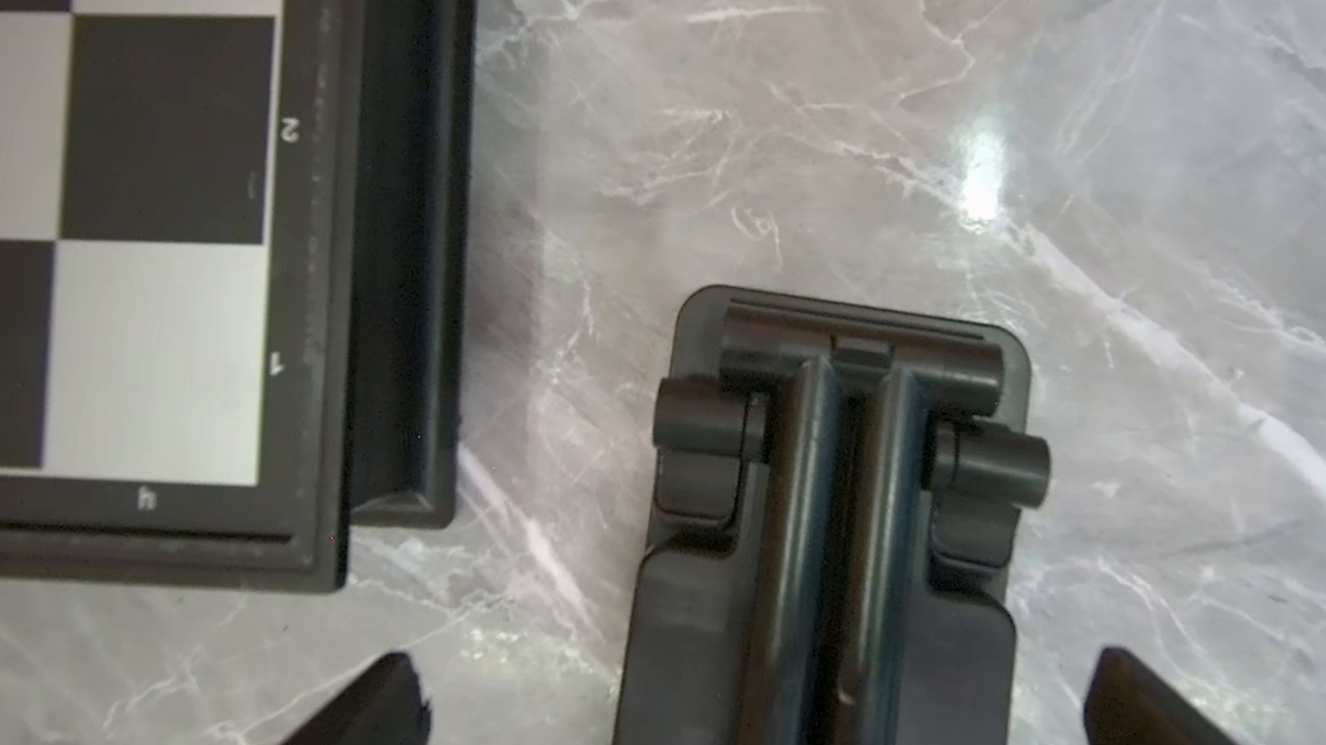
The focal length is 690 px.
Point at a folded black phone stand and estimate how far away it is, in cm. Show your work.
Location: (819, 599)
Edge pixels: (633, 601), (1015, 651)
Size in pixels = sqrt((1015 - 633)^2 + (651 - 601)^2) = 385 px
Actual size ≈ 6.8 cm
Depth = focal length * actual size / size in pixels = 690 * 6.8 / 385 = 12.2 cm
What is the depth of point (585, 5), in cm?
14.9
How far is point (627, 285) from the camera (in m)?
0.15
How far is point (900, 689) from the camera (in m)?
0.11
